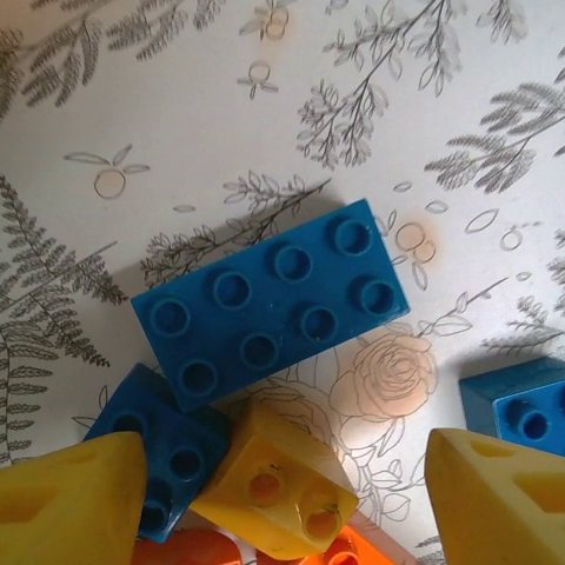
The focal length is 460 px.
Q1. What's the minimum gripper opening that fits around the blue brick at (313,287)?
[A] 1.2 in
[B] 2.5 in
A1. A

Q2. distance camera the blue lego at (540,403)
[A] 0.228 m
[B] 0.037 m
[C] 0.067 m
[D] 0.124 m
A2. D

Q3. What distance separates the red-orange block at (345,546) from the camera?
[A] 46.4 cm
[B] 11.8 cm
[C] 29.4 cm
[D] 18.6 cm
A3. B

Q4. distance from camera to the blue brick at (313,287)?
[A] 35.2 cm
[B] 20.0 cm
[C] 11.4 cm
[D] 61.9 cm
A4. C

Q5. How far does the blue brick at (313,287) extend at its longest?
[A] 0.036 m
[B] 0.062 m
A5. B

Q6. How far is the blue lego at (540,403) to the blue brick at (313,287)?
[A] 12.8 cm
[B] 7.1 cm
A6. B

